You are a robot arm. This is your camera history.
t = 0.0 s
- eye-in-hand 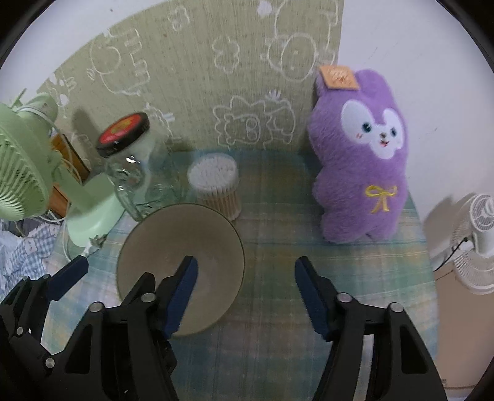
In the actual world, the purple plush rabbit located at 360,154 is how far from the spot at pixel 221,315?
approx. 19.1 cm
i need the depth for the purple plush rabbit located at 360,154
approx. 15.9 cm
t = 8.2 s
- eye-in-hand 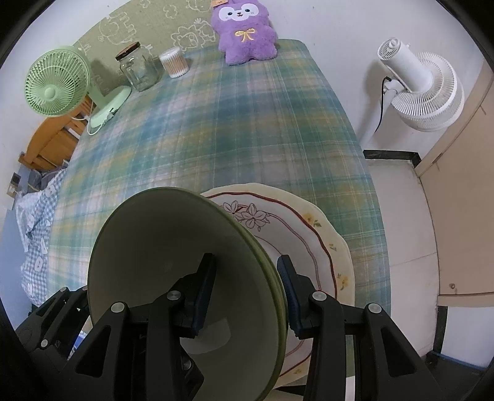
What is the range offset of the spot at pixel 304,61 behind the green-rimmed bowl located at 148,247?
approx. 19.2 cm
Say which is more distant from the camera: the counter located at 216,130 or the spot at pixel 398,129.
the spot at pixel 398,129
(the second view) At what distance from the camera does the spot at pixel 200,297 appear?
approx. 7.6 cm
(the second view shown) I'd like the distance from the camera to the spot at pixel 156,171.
approx. 26.9 cm
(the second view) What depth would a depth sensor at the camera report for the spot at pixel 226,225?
approx. 7.7 cm
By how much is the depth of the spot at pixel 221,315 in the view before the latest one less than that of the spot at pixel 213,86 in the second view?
19.7 cm
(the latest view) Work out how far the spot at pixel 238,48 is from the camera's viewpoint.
approx. 29.8 cm
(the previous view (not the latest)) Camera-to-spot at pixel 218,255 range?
approx. 16.8 cm
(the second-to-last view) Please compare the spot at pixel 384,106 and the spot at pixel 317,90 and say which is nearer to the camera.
the spot at pixel 384,106
